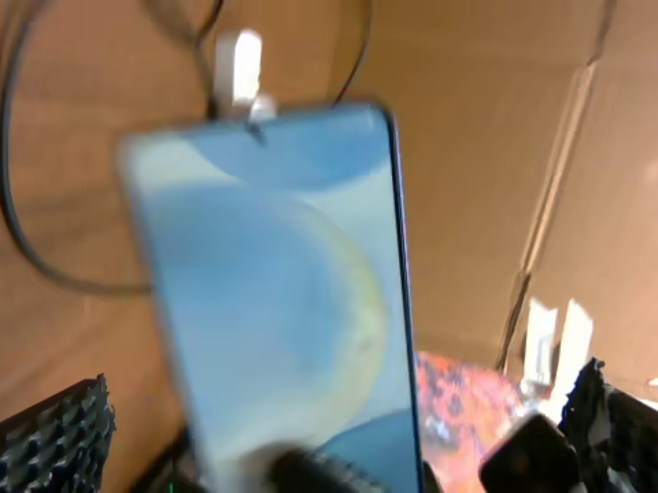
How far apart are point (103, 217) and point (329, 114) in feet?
0.848

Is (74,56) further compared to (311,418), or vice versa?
(74,56)

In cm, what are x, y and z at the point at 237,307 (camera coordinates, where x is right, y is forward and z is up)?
(-2.8, 13.9, -1.9)

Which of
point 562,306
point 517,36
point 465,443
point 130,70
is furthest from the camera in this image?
point 465,443

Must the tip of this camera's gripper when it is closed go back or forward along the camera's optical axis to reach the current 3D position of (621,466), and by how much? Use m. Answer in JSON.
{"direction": "back", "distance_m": 0.017}

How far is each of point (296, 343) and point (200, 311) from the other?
3.4 cm

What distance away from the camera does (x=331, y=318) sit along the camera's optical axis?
151 millimetres

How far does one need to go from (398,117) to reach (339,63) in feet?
0.487

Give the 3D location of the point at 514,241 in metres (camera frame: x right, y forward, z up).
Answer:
(0.349, 0.837, 0.009)

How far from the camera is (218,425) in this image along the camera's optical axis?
143 mm

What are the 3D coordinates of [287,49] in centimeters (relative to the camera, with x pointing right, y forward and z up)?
(-5.7, 60.6, 26.8)

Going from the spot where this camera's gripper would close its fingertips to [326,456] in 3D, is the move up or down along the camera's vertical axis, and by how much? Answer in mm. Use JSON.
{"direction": "down", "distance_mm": 41}

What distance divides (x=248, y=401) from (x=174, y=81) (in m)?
0.322

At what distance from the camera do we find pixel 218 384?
0.462ft

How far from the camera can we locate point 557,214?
80.5cm

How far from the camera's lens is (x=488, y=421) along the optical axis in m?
0.954

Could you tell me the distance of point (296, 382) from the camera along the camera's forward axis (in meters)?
0.151

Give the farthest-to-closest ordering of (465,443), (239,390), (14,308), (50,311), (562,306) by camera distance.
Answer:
(465,443) → (562,306) → (50,311) → (14,308) → (239,390)

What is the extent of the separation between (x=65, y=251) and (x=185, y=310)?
0.718 feet

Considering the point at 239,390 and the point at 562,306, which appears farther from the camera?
the point at 562,306

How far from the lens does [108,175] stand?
0.327 meters

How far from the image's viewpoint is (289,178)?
137 mm

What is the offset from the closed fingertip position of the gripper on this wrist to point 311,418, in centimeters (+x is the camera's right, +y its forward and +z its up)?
(-0.5, 6.0, -2.6)

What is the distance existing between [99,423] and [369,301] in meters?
0.093

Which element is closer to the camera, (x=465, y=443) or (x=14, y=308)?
(x=14, y=308)

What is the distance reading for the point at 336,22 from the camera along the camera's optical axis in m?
0.797

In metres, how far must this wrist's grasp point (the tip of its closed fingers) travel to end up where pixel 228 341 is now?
0.054
